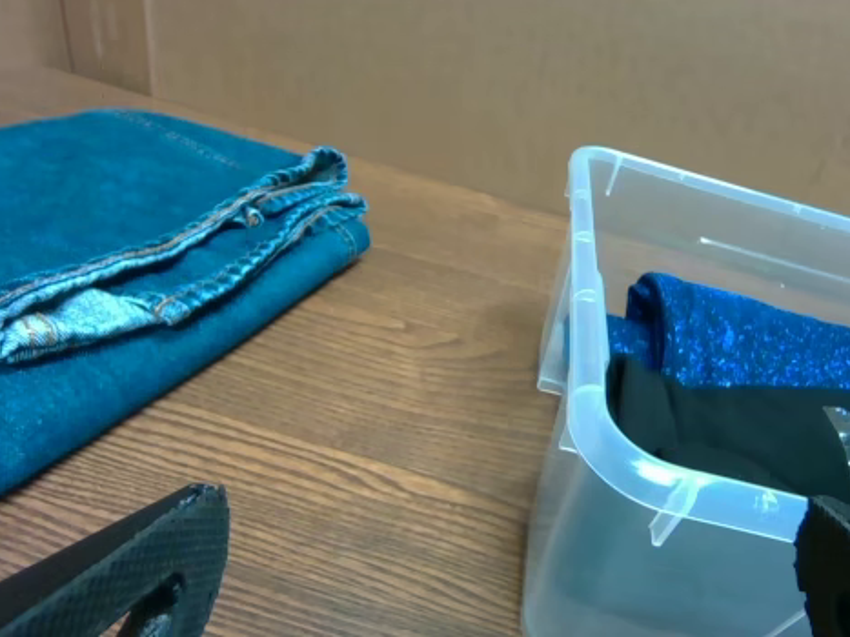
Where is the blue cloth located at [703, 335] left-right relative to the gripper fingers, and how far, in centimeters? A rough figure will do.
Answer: Looks like 11 centimeters to the right.
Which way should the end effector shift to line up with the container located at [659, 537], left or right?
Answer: From what I can see, right.
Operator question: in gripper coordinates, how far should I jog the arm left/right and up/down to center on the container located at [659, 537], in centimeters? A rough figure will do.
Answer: It's 4 centimeters to the right and 6 centimeters down in the gripper's frame.
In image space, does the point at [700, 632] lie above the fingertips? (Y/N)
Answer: N.
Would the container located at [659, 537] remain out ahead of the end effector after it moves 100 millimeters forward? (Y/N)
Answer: N.
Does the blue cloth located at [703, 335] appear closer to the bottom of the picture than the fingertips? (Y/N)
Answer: N.
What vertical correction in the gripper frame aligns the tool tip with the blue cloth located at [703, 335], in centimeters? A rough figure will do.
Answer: Move 9 centimeters down.
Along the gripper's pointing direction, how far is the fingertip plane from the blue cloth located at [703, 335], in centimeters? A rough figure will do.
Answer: About 23 centimeters along the axis.
